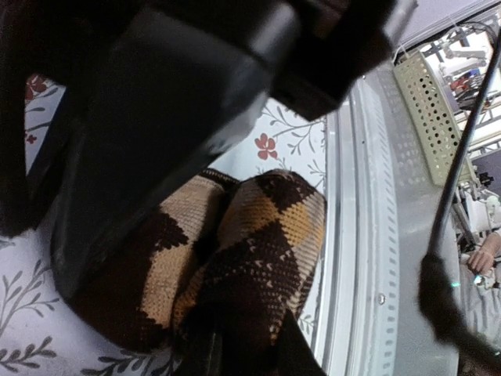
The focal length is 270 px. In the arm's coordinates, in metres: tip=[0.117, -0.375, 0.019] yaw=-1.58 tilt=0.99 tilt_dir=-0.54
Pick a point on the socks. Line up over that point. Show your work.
Socks: pixel (258, 227)
Where the gripper would land: (249, 319)
Gap right in the image ≈ -0.007 m (measured parallel to the ground, though from here the point appears right of the landing spot)
Gap up in the image ≈ 0.033 m
Image right, in the arm's axes = (cos(yaw), sin(yaw)) = (cos(-1.58), sin(-1.58)) = (-0.009, -1.000)
Image up, in the arm's axes = (-sin(yaw), cos(yaw)) = (1.000, -0.009)
Move = gap right × image right + gap up × image up = -0.007 × (-0.009, -1.000) + 0.033 × (1.000, -0.009) = (0.033, 0.007) m
Goal = tip + move = (0.117, -0.375) + (0.033, 0.007) = (0.150, -0.368) m
Length of the move = √(0.033² + 0.007²) = 0.034 m
Lined up before the move (within 0.02 m)? 0.034 ≥ 0.02, so no
